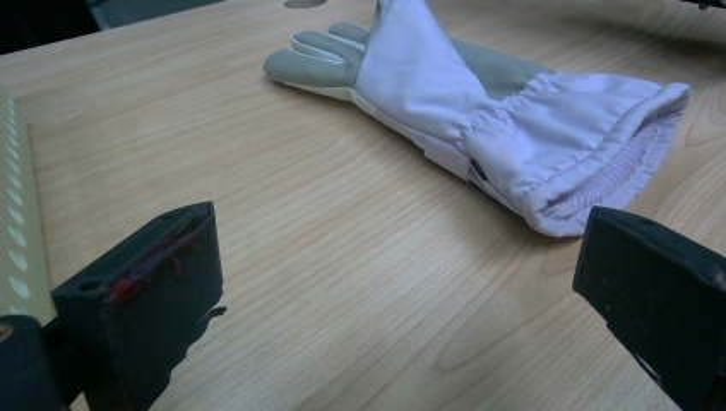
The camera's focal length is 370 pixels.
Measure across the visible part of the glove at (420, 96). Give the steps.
True size ≈ 23.5 cm
Endpoints: (278, 51), (654, 172)
Size in the image = √((654 − 278)² + (172 − 51)²) = 395 px
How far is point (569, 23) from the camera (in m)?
0.33
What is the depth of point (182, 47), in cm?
34.6
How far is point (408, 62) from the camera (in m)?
0.20
